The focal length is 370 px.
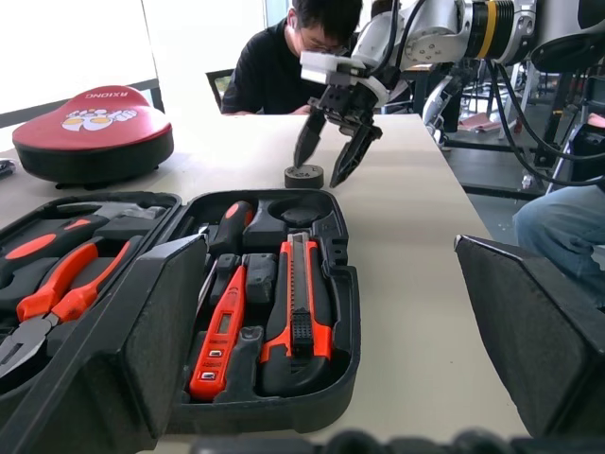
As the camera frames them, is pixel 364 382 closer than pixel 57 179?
Yes

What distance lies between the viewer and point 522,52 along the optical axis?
1.194 feet

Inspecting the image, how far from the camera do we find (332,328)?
211mm

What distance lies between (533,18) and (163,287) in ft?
1.390

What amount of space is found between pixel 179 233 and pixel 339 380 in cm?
19.2

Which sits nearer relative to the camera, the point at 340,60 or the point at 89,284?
the point at 89,284

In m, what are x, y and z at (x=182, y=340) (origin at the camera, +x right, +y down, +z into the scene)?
(-0.026, 0.024, 0.082)

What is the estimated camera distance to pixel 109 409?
0.060 m

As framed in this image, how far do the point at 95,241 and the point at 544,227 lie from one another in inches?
42.50

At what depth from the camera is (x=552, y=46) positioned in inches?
13.47

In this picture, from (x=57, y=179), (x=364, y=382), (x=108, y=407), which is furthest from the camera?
(x=57, y=179)

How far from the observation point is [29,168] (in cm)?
44.6

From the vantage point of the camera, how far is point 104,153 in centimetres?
44.6

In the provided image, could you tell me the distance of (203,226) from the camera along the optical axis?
33.2cm

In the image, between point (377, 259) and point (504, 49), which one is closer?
point (377, 259)

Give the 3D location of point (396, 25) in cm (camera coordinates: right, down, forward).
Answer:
(8.6, -18.7, 33.7)

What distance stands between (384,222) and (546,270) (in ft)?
0.959

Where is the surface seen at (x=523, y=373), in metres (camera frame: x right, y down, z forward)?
(0.044, 0.028, 0.073)

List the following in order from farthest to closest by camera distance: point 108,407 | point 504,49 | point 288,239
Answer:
point 504,49 > point 288,239 > point 108,407

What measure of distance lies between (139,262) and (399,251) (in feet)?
0.872

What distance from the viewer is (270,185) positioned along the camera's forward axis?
1.502ft

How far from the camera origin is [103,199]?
37.2 centimetres

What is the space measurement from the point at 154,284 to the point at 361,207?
338 mm
